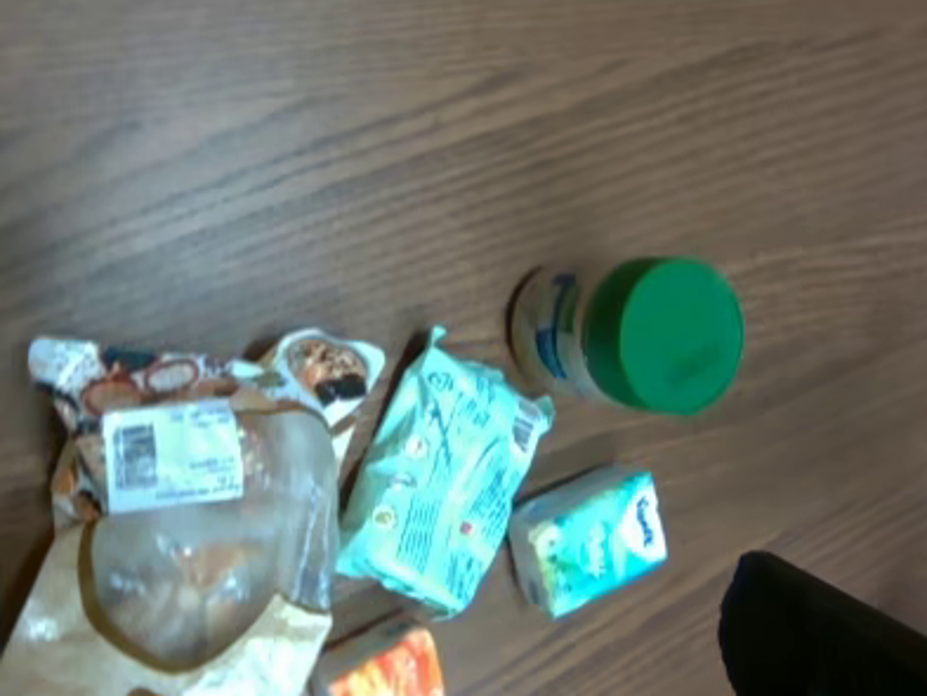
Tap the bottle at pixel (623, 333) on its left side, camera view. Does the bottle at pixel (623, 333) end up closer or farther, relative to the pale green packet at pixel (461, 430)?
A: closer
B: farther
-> B
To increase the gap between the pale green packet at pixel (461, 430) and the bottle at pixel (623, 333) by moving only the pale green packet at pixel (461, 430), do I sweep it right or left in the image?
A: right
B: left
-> B
